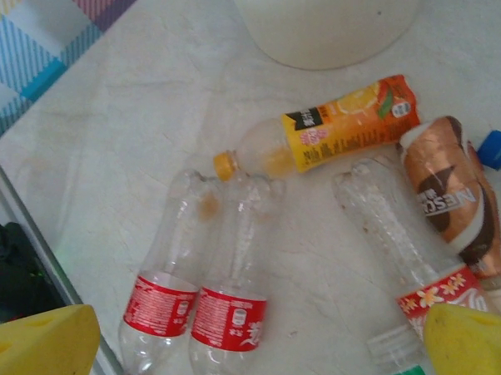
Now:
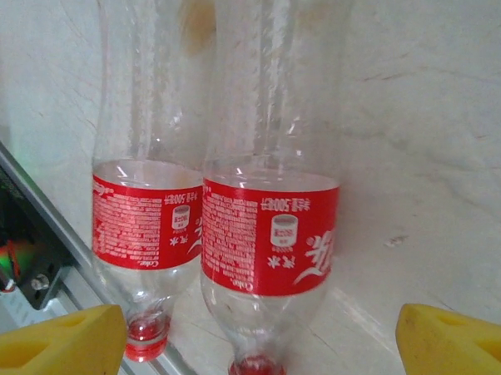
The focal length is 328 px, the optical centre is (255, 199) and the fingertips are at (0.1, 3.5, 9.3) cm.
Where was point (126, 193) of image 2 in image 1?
[159, 289]
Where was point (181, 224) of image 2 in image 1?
[182, 312]
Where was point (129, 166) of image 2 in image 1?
[162, 276]
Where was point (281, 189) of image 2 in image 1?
[240, 296]
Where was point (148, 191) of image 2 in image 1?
[170, 290]
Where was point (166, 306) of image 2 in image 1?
[150, 371]
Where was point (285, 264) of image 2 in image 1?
[237, 334]
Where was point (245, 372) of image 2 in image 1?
out of view
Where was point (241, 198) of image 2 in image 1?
[221, 298]
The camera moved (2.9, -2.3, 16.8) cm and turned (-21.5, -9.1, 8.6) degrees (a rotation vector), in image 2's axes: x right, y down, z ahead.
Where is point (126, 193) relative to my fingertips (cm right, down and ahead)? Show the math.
Same point in image 1: (159, 289)
Lens distortion: small
Without the rotation = (159, 289) rotated by (21.5, 9.1, -8.6) degrees = (221, 172)
Disparity in x = 221 - 126 = 95 px
Pixels from centre = 221 - 255 = -34 px
Depth = (focal length · move right - pixels from centre · move ahead) / disparity = (328 · 2.9 - (-34) · 16.8) / 95 = (951.2 - (-571.2)) / 95 = 1522.4 / 95 = 16.0 cm
Right of the camera = (x - centre x) · depth / focal length = (126 - 255) · 16.0 / 328 = -6.3 cm
Down from the camera = (y - centre y) · depth / focal length = (193 - 199) · 16.0 / 328 = -0.3 cm
Offset = (right, down, depth) - fingertips = (-6.3, -0.3, 16.0) - (0.1, 3.5, 9.3) = (-6.4, -3.8, 6.7) cm
Is that point where the fingertips would close? no
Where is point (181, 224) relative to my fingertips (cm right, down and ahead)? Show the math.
Same point in image 1: (182, 312)
Lens distortion: small
Without the rotation = (182, 312) rotated by (21.5, 9.1, -8.6) degrees = (246, 189)
Disparity in x = 246 - 181 = 65 px
Pixels from centre = 246 - 255 = -9 px
Depth = (focal length · move right - pixels from centre · move ahead) / disparity = (328 · 2.9 - (-9) · 16.8) / 65 = (951.2 - (-151.2)) / 65 = 1102.4 / 65 = 17.0 cm
Right of the camera = (x - centre x) · depth / focal length = (181 - 255) · 17.0 / 328 = -3.8 cm
Down from the camera = (y - centre y) · depth / focal length = (224 - 199) · 17.0 / 328 = 1.3 cm
Offset = (right, down, depth) - fingertips = (-3.8, 1.3, 17.0) - (0.1, 3.5, 9.3) = (-3.9, -2.2, 7.7) cm
Is that point where the fingertips would close? no
